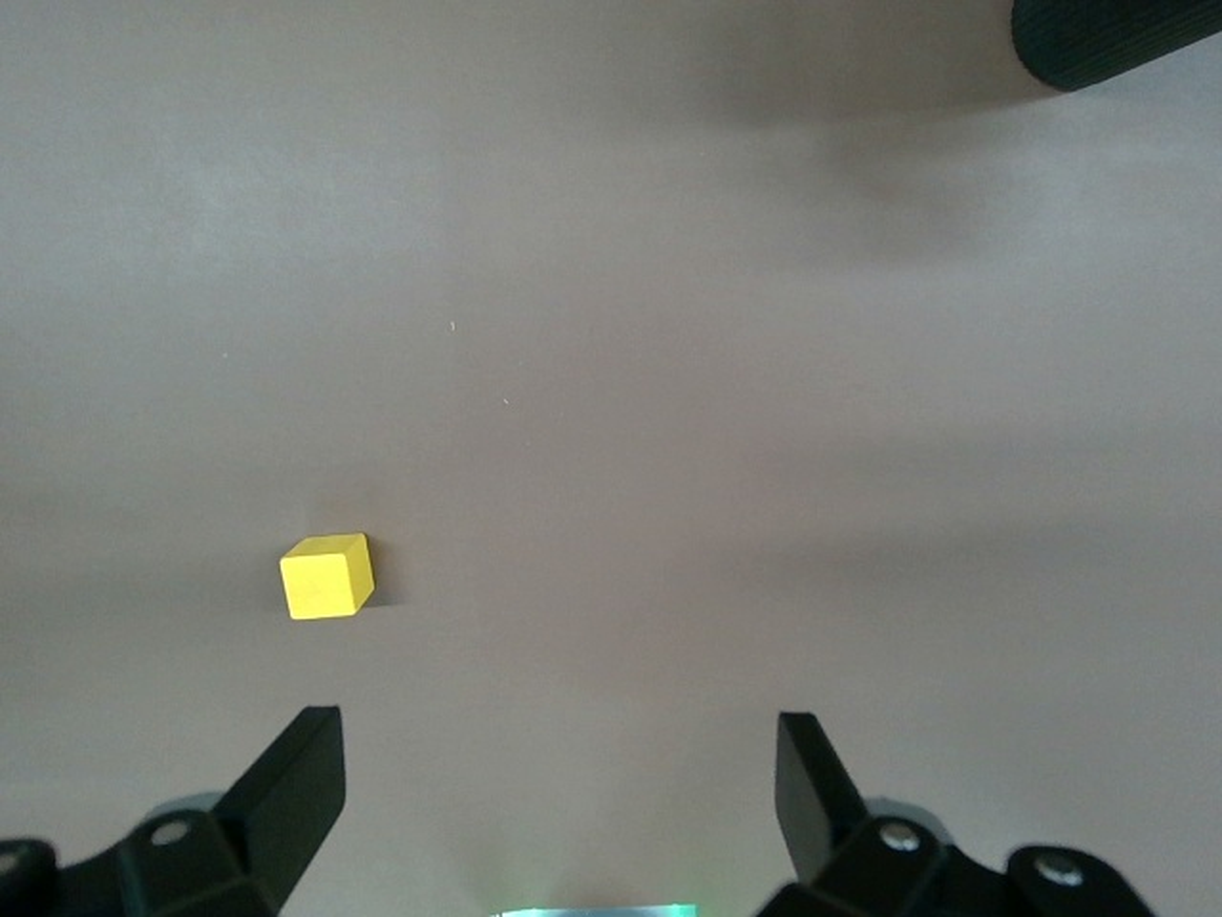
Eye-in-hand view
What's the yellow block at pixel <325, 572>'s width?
6.3 cm.
